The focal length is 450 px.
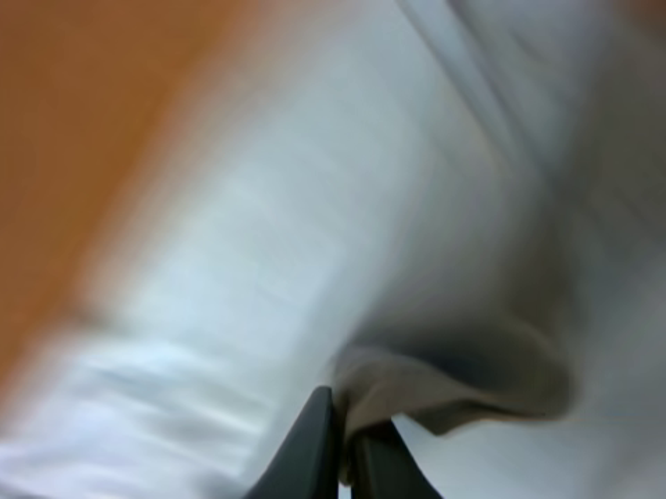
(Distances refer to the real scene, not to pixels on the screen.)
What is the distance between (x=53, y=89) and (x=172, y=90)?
46 mm

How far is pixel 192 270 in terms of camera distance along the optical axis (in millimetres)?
138

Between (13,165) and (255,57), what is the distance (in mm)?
105

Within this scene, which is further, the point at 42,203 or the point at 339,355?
the point at 42,203

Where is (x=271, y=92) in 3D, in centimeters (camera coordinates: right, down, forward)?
(-1.4, -3.7, 10.6)

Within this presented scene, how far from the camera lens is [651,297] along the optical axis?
0.302 feet

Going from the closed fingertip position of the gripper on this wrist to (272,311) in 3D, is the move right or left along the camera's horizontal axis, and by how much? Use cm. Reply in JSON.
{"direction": "left", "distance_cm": 1.9}

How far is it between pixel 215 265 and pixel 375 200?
0.06m

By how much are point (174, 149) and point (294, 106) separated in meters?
0.04

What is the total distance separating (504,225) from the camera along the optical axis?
98 mm

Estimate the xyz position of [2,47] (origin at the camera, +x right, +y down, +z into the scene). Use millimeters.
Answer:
(-101, -62, 138)

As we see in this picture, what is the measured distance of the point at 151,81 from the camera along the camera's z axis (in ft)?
0.39

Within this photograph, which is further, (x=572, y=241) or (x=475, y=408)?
(x=475, y=408)

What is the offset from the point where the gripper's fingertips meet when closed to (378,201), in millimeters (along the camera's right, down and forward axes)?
(9, -46, 12)

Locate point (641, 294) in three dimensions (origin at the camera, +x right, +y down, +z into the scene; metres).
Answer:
(0.065, 0.010, 0.093)

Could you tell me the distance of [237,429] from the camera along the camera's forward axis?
0.15m

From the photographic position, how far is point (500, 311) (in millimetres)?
106

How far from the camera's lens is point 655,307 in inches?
3.63

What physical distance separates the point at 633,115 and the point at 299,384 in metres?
0.11

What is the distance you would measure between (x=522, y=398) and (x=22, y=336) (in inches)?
7.41

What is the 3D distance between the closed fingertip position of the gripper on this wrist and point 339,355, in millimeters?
34

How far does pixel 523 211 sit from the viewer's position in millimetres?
96

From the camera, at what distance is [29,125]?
0.14 meters

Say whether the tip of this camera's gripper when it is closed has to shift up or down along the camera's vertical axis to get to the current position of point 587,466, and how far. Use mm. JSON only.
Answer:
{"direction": "down", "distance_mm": 21}

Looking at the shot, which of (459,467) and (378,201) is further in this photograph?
(459,467)

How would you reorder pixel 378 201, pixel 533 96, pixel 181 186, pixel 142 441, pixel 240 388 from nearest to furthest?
1. pixel 533 96
2. pixel 378 201
3. pixel 181 186
4. pixel 240 388
5. pixel 142 441

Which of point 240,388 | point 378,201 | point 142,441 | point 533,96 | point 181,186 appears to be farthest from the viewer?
point 142,441
